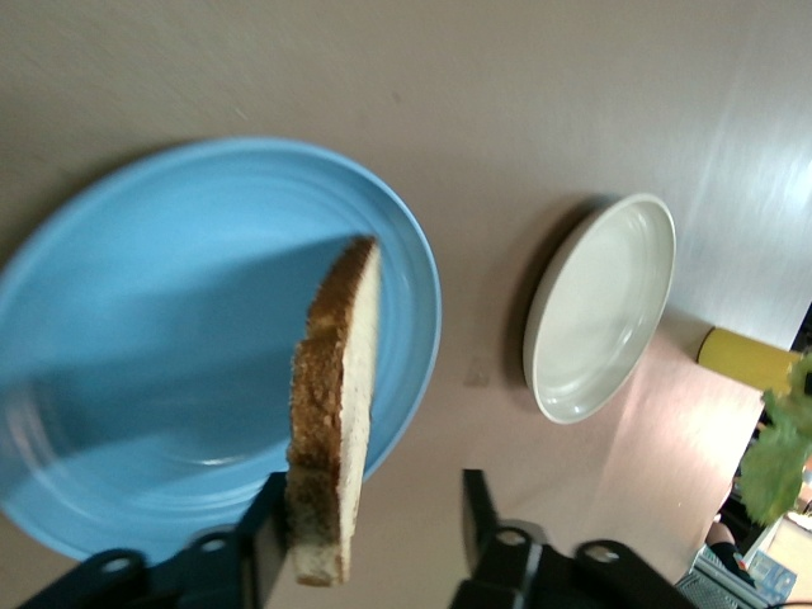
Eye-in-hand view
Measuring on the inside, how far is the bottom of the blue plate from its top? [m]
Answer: 0.019
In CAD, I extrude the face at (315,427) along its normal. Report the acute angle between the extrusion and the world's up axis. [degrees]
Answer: 41
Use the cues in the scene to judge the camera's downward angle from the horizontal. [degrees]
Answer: 46
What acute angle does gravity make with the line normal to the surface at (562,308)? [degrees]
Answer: 2
